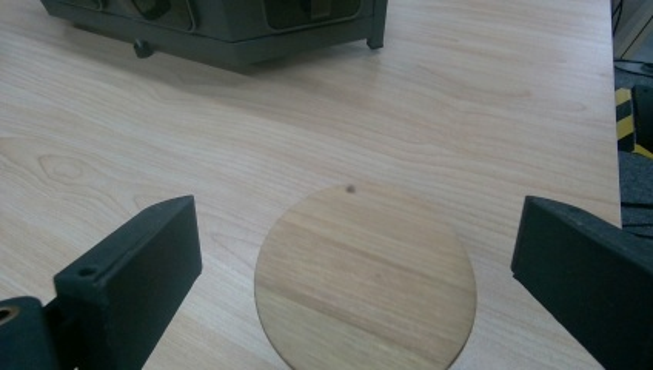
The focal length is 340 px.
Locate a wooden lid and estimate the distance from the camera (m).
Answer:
(365, 273), 0.100 m

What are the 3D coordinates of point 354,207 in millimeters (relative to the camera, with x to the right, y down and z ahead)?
(10, 7, 113)

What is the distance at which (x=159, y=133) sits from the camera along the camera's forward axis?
0.842ft

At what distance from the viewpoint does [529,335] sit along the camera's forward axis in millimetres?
162

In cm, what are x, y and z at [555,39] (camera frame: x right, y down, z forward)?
(21.6, -13.7, 31.3)

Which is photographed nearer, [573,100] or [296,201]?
[296,201]

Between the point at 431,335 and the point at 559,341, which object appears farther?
the point at 559,341

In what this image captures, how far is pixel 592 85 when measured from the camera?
270 millimetres

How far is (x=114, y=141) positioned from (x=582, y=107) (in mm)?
360

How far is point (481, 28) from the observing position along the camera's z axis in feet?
1.078

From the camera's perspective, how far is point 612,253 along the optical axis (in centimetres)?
6.5

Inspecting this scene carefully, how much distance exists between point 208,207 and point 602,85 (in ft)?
1.048

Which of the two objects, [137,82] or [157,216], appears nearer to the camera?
[157,216]

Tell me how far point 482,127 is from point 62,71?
0.374 metres

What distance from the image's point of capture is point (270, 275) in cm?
10.0

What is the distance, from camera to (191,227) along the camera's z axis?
0.086m

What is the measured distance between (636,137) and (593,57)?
1018 mm

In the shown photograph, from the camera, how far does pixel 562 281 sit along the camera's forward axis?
0.077 meters
